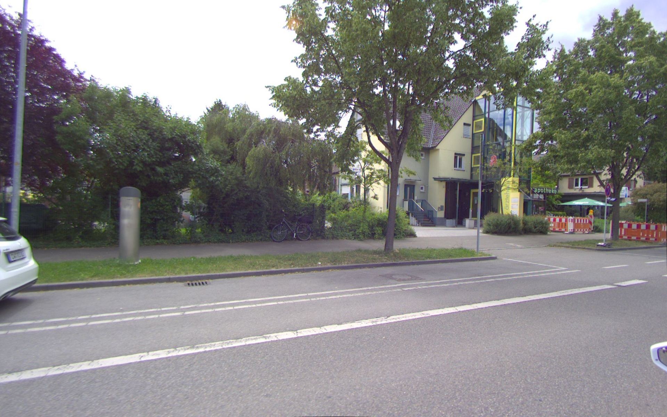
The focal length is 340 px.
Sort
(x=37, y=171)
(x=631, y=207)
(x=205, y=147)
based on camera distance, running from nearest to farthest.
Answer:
(x=37, y=171)
(x=205, y=147)
(x=631, y=207)

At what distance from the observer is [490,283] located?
7365 mm

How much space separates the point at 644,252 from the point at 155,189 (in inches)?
756

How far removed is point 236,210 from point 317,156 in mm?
3936

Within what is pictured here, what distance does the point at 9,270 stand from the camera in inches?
189

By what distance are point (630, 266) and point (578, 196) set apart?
1378 inches

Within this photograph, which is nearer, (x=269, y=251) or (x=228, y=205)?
(x=269, y=251)

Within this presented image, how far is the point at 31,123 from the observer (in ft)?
32.7

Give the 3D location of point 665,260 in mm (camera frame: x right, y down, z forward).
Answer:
(11148, 1609, 11581)

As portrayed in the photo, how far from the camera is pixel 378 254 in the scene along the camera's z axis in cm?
1042

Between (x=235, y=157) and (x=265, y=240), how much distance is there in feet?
10.7

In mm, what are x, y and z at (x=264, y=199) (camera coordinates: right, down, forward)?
(-2876, -461, 13794)

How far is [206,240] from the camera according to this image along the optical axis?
39.6 ft

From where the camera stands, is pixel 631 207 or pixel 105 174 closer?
pixel 105 174

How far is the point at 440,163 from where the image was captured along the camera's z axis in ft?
92.2

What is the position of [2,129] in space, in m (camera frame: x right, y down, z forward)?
(-9.21, -2.16, 9.44)

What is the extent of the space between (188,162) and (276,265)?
5.49 m

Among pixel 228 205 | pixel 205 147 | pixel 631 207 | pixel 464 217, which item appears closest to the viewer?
pixel 205 147

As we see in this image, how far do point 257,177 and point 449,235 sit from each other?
34.3 feet

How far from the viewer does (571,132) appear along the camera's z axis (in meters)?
17.0

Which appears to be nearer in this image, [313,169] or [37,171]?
[37,171]

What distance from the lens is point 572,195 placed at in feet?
144

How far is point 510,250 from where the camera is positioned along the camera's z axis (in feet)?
45.0
